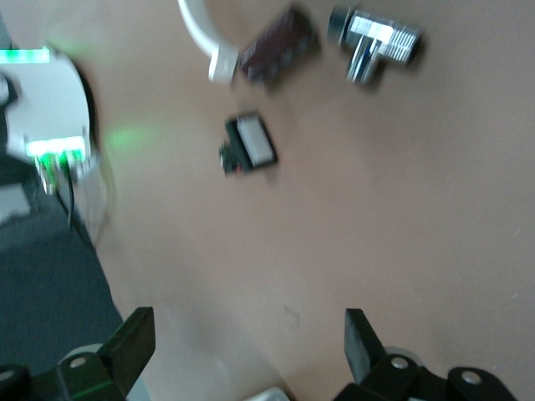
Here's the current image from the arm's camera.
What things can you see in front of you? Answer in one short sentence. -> I can see a shiny metal T-shaped piece, a dark brown object, a curved white piece, a small black-framed module, and a white device with green lights beside some dark grey material.
For the tool to point directly at the point @ (374, 43), does it move up or down in the camera picture? -> up
Along the gripper's pointing direction, how far is the fingertip plane from the dark block @ (277, 47)? Give it in centimeters. -> 8.8
how do i move the hand so it points straight at the small black-framed module @ (249, 144), left/right and up/down
Give it in centimeters. Positive means right and up. -> (-0.8, 10.3)
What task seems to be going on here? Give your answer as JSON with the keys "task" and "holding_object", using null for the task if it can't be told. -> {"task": "possibly reaching for one of the small objects on the surface", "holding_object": false}
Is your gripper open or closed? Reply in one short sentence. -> The gripper is open, with its two black fingers spread well apart.
